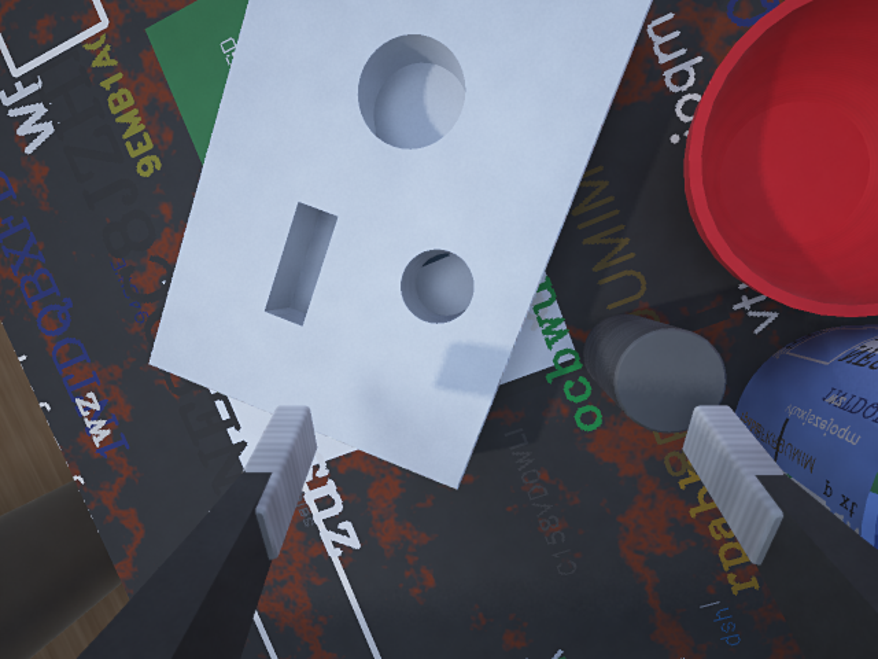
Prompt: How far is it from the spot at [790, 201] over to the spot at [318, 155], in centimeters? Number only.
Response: 14.3

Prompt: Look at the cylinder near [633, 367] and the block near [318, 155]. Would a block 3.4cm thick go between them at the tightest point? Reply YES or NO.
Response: NO.

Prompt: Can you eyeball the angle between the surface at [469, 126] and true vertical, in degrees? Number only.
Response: 90

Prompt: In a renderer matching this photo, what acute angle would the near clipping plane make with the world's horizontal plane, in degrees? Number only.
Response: 9

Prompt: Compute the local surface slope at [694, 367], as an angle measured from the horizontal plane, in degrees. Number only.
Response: 0

